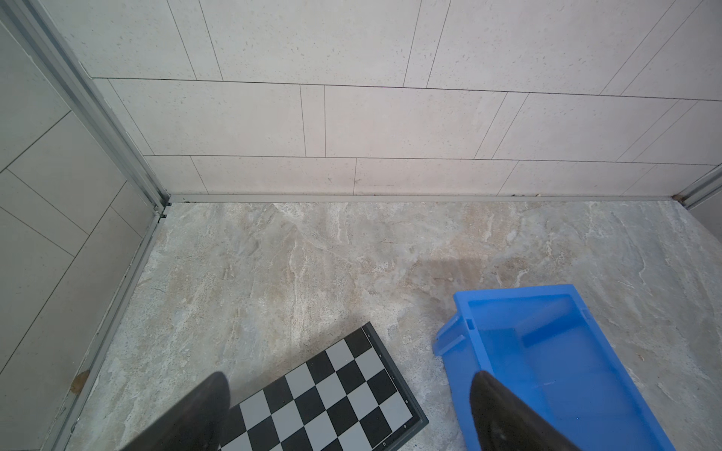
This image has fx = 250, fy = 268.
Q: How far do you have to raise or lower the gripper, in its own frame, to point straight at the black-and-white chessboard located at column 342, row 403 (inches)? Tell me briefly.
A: Go 7.8 inches down.
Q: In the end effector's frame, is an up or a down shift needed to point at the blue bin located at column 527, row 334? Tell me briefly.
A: You'd move down.
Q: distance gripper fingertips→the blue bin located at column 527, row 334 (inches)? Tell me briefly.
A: Approximately 15.0 inches.
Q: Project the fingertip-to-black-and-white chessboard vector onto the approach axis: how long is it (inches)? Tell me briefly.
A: 4.2 inches.
